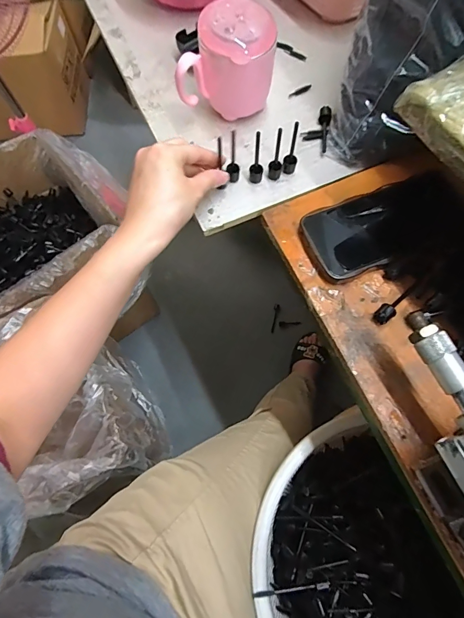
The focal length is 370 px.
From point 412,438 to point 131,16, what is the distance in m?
0.629

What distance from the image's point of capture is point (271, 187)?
41.1cm

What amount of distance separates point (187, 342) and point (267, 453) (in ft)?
2.116

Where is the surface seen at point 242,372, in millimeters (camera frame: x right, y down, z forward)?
(29, 183, 1075)

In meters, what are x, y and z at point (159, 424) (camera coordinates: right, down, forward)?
(-0.149, 0.235, 0.760)

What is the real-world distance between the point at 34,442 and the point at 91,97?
1529 millimetres

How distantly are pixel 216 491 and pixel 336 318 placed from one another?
0.257 metres

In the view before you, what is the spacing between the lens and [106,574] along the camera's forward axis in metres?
0.349

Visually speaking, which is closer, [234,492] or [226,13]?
[226,13]

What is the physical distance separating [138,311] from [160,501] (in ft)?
2.307

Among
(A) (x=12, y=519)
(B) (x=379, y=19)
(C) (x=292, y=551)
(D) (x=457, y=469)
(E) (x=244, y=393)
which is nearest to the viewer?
(A) (x=12, y=519)

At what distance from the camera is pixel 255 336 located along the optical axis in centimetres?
110.5

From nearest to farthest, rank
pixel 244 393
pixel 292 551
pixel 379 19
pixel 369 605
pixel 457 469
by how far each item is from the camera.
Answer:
pixel 457 469, pixel 379 19, pixel 369 605, pixel 292 551, pixel 244 393

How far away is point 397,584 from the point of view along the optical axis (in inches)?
15.98

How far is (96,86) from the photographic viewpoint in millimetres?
1450

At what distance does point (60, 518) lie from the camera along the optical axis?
0.539 meters

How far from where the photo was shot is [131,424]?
0.629 metres

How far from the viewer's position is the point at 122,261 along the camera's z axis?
12.32 inches

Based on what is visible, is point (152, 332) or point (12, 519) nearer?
point (12, 519)

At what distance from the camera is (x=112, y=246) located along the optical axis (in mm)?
318

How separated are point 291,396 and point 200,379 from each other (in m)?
0.441

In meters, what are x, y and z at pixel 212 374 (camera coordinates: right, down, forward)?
(-0.056, 0.192, 1.091)

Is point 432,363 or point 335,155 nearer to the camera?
point 432,363
